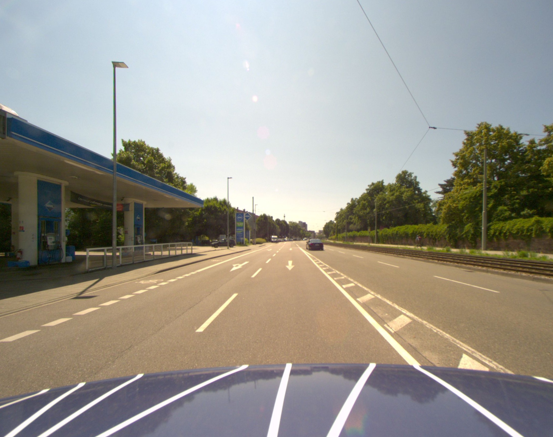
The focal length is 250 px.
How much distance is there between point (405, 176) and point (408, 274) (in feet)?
191

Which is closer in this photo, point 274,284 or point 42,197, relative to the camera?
point 274,284

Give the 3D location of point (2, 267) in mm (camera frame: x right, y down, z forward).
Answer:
(-15015, 2793, 14335)

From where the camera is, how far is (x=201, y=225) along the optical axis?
181ft

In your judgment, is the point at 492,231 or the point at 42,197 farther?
the point at 492,231

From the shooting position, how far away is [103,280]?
10568 mm

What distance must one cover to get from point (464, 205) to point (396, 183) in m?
31.0

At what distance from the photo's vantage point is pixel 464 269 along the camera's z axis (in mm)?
11628

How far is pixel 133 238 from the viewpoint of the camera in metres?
20.6

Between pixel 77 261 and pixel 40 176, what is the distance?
673 cm

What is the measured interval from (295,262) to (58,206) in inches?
546

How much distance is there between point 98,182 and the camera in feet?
47.4

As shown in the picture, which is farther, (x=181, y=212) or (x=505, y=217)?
(x=181, y=212)

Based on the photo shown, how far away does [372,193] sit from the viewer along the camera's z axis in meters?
67.1

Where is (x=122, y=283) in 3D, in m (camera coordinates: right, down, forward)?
(-6.13, 2.64, 10.14)

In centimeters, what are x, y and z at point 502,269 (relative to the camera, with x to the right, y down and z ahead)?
(1223, 275, 1250)

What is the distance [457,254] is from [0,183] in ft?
109

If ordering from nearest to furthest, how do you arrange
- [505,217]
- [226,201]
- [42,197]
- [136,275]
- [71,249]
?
[136,275] → [42,197] → [71,249] → [505,217] → [226,201]

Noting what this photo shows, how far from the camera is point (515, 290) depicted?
23.4 ft

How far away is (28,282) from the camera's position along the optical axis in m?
10.0

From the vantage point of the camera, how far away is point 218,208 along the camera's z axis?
57.2 meters

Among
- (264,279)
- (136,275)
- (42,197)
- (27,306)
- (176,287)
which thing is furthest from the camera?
(42,197)

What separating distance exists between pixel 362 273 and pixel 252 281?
202 inches
